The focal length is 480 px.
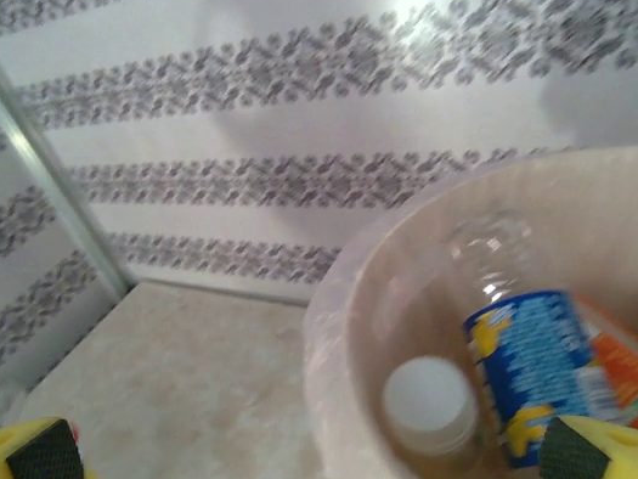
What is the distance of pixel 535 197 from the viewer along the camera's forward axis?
0.31 m

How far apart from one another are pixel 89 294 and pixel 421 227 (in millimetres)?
753

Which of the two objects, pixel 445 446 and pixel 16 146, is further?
pixel 16 146

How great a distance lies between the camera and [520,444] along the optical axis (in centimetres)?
22.0

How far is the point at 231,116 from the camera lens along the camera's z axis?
1.849 feet

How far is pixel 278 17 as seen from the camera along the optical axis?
1.525 feet

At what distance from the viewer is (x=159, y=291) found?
84.2 centimetres

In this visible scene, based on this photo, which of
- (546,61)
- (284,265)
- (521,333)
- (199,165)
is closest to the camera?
(521,333)

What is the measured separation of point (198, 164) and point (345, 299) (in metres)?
0.45

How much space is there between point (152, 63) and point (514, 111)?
40.5 centimetres

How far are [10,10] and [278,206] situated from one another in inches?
16.79

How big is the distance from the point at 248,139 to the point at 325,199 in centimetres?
11.6

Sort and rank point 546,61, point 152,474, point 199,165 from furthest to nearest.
point 199,165 > point 152,474 > point 546,61

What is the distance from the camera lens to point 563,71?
15.27 inches

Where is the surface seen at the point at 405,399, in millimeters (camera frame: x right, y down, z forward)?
(39, 72, 213)

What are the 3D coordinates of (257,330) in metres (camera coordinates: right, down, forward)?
(-0.091, 0.132, 0.692)

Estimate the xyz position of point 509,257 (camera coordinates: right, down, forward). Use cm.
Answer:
(12.9, 1.2, 32.5)

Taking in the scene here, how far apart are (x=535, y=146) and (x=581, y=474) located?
15.81 inches

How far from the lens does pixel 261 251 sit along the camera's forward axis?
691 millimetres

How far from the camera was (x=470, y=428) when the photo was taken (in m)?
0.21

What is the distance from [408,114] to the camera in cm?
46.8

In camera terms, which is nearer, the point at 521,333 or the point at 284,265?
the point at 521,333
